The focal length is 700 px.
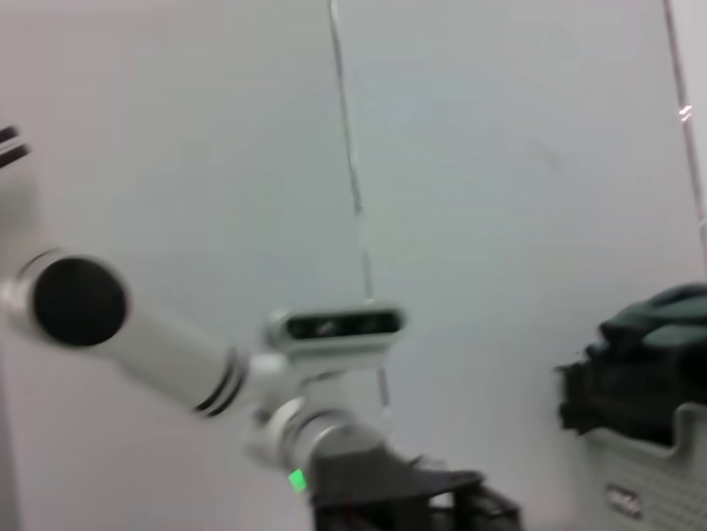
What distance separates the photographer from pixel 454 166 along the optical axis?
0.777m

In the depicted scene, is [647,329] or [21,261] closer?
[21,261]

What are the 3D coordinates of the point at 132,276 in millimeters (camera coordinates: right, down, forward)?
(-227, 11, 725)

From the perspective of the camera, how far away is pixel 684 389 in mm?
414

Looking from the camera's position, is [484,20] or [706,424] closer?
[706,424]

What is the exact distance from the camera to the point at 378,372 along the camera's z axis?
0.753m

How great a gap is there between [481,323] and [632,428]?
0.275m

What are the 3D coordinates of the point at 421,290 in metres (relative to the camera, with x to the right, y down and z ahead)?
(0.075, 0.027, 0.762)

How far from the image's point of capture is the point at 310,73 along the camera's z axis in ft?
2.509

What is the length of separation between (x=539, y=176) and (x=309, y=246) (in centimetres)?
27.2

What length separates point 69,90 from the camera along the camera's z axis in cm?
73.2

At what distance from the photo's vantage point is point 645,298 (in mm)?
785

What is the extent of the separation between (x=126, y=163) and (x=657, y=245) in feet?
1.937

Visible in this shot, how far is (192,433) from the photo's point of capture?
722 millimetres

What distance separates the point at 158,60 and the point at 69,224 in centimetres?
19.5

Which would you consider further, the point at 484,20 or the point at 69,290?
the point at 484,20

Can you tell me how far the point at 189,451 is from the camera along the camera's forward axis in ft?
2.366
